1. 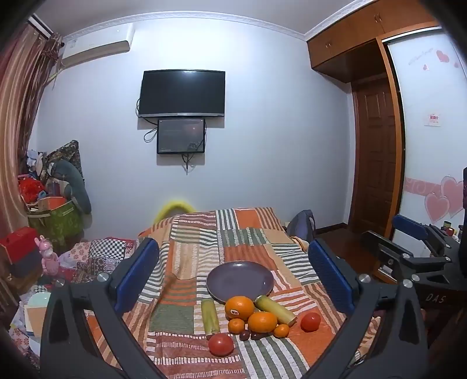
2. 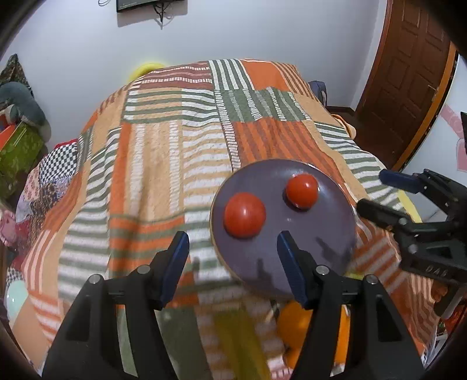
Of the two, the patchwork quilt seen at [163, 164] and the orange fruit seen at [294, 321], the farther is the patchwork quilt.
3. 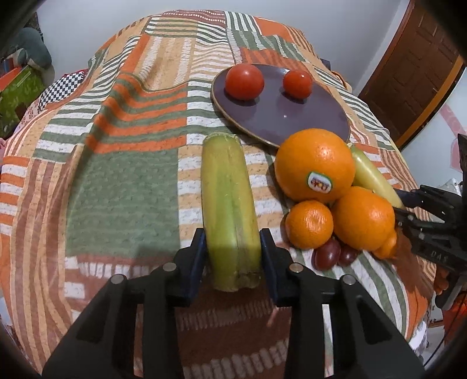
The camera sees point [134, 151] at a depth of 6.0 in.
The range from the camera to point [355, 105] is 11.5 in.
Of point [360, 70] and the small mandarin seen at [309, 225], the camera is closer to the small mandarin seen at [309, 225].
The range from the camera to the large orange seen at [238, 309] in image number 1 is 12.8 in.
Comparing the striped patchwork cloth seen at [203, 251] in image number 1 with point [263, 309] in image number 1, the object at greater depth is the striped patchwork cloth seen at [203, 251] in image number 1.
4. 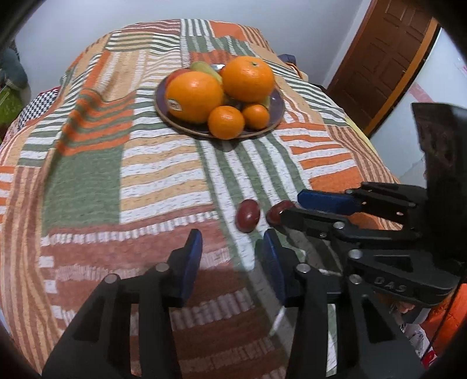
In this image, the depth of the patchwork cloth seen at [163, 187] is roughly 6.2 in.
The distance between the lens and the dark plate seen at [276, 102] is 9.8 in.
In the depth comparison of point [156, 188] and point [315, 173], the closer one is point [156, 188].
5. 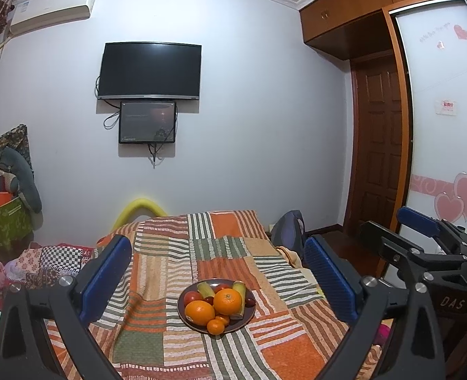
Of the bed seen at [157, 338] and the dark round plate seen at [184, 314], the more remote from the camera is the dark round plate.
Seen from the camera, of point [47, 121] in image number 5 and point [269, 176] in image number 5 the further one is point [269, 176] in image number 5.
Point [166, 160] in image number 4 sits 6.8 in from the camera.
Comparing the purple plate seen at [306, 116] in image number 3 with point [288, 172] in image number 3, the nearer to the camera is point [288, 172] in image number 3.
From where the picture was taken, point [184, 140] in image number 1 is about 54.3 in away.
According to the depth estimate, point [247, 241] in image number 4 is 5.6 in from the camera.
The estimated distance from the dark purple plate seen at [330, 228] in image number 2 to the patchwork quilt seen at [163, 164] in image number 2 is 10.7 in.
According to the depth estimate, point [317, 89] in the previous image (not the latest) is 15.0 in from the camera.
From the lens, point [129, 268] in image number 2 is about 6.9 in away.
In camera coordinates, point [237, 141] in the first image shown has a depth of 62.5 in.
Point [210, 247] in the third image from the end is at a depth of 3.9 in.
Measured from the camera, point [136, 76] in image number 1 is 47.9 in away.
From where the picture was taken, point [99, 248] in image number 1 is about 29.6 in away.
